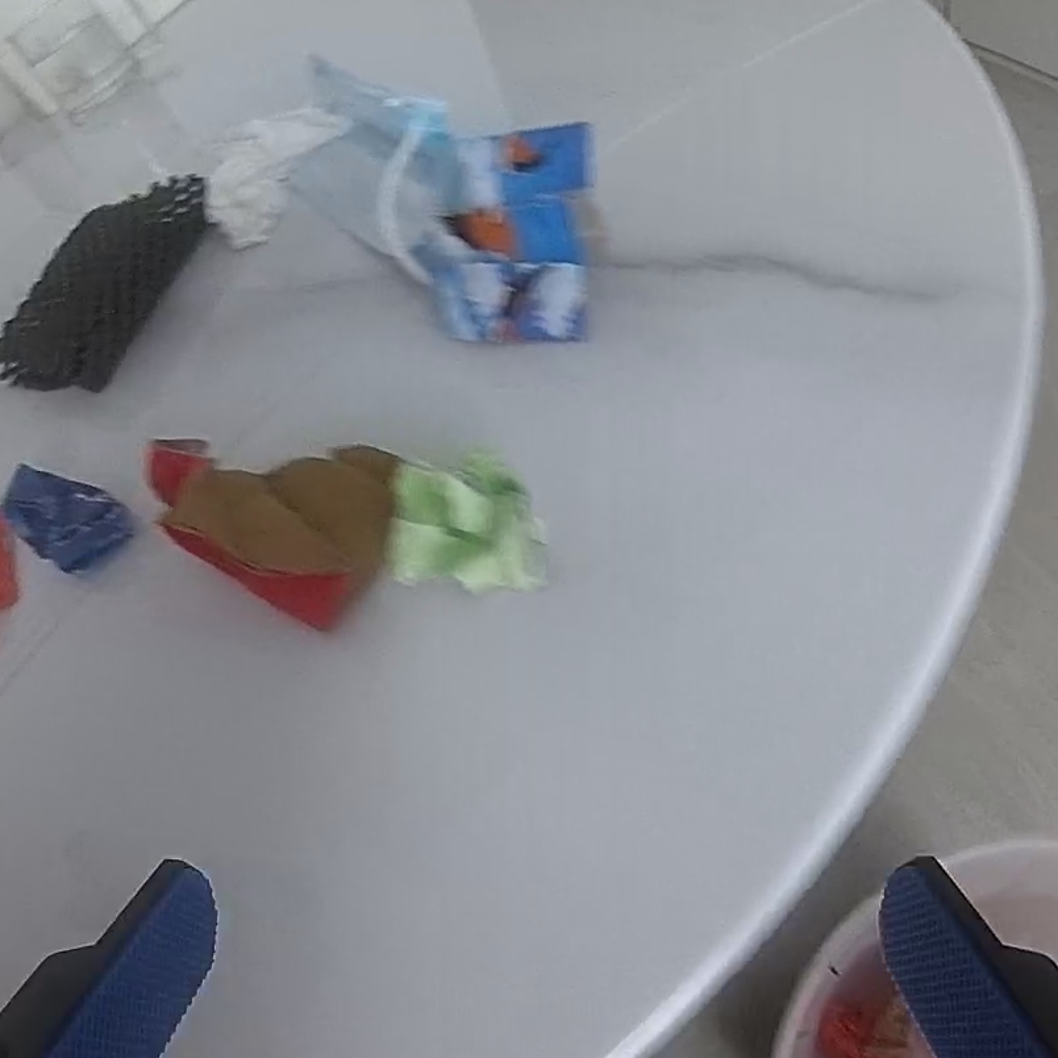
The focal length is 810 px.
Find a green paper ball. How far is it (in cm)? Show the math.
Pixel: (469, 524)
Edges: (391, 524), (540, 524)
Size in pixels = 540 - 391 = 149 px
Real size ≈ 4.0 cm
Distance = focal length · real size / size in pixels = 810 · 4.0 / 149 = 21.7 cm
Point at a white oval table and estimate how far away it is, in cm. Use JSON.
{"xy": [548, 762], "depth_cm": 20.8}
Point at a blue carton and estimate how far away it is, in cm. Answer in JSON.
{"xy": [523, 249], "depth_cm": 23.8}
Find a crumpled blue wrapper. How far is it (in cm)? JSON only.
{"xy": [66, 516], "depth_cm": 26.9}
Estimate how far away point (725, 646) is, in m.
0.208
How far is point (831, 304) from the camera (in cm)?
24.2
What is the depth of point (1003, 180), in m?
0.247
